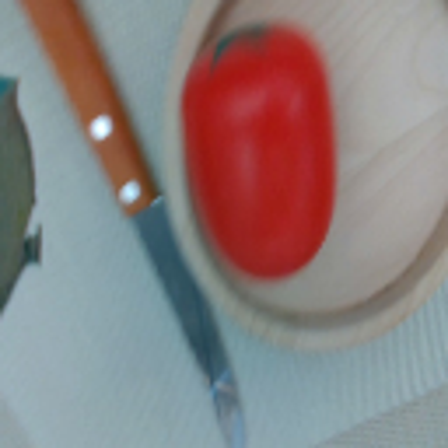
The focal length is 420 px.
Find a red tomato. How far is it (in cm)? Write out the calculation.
Pixel: (257, 148)
Opposite edges: (186, 158), (329, 148)
Size in the image = √((329 − 186)² + (158 − 148)²) = 143 px
True size ≈ 5.1 cm
Distance from the camera = focal length × true size ÷ size in the image = 420 × 5.1 ÷ 143 = 15.0 cm
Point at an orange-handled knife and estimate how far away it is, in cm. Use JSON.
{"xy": [106, 131], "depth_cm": 17.1}
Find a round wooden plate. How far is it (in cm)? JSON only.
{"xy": [393, 264], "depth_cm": 18.4}
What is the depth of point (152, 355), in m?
0.21
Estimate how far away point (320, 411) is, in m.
0.21
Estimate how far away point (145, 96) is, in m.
0.17
